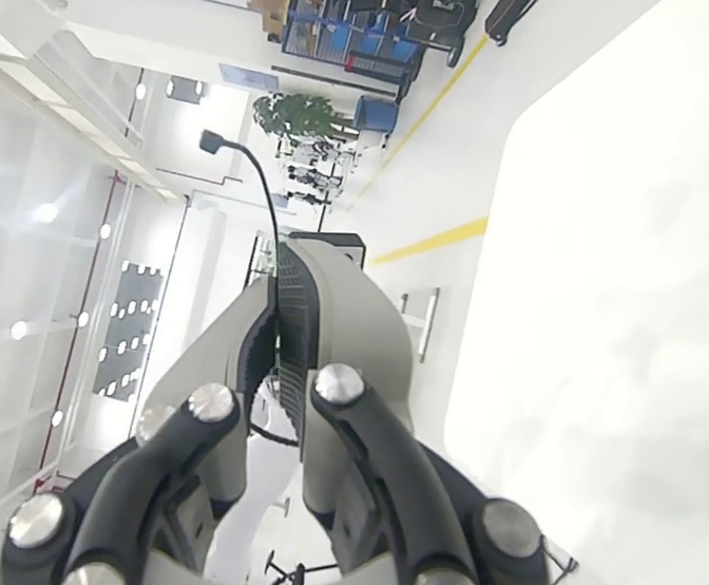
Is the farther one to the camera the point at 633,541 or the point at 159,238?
the point at 159,238

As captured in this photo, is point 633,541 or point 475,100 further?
point 475,100

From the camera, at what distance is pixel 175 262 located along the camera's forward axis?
7.412m

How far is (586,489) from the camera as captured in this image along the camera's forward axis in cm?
50.3

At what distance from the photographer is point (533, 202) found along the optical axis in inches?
28.80

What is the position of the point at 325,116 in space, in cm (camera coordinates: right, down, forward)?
(-38.6, -207.3, 544.0)

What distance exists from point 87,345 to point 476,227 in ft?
22.373

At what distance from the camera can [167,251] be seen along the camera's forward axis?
7422mm

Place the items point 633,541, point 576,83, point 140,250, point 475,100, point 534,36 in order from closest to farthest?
point 633,541 → point 576,83 → point 534,36 → point 475,100 → point 140,250

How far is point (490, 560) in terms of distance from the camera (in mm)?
72

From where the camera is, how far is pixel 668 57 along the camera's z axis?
538 millimetres

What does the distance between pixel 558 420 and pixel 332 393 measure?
542 millimetres

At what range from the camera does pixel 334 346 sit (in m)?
0.100

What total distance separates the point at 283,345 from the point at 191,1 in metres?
5.356

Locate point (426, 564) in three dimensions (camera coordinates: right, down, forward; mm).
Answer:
(9, 35, 66)

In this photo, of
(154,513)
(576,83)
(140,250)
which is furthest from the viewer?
(140,250)

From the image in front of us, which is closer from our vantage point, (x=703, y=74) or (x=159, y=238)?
(x=703, y=74)

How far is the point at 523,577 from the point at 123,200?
8.440 meters

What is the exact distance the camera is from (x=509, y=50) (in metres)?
2.797

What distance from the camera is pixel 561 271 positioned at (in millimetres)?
627

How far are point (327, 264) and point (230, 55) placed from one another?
5085 mm

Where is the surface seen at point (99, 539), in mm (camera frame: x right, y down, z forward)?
(-35, 34, 61)
